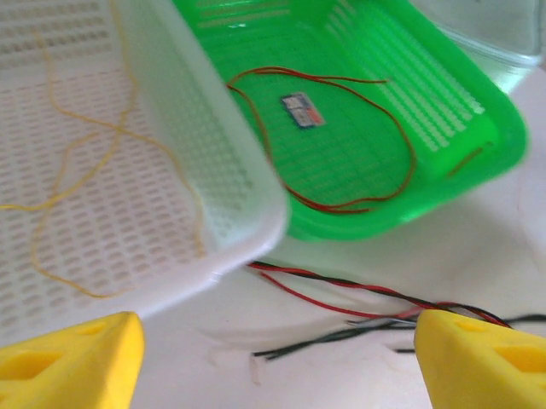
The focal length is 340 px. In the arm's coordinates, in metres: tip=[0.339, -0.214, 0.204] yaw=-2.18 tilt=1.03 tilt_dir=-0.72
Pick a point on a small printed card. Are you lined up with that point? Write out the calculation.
Small printed card: pixel (302, 109)
Spot straight below the gripper: (237, 384)
Offset right in the picture ≈ 0.060 m
Offset up in the picture ≈ 0.285 m
Picture right, in the arm's axes = (cos(yaw), sin(yaw)) = (cos(-2.18), sin(-2.18)) = (-0.572, -0.820)
Picture up, in the arm's axes = (-sin(yaw), cos(yaw)) = (0.820, -0.572)
Move = offset right * picture right + offset up * picture up = 0.060 * (-0.572, -0.820) + 0.285 * (0.820, -0.572) = (0.199, -0.212) m
Goal = tip + move = (0.339, -0.214) + (0.199, -0.212) = (0.538, -0.426) m
Distance to move = sqrt(0.199^2 + (-0.212)^2) = 0.291 m
Lined up (within 0.02 m)? 0.291 >= 0.02, so no
